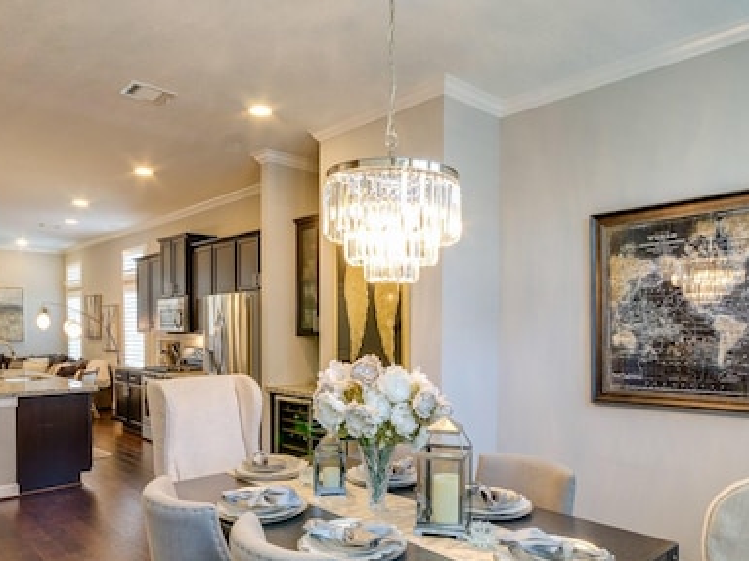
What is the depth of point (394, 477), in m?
2.375
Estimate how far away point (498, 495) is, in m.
2.078
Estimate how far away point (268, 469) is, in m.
2.484
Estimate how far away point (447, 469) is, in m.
1.820
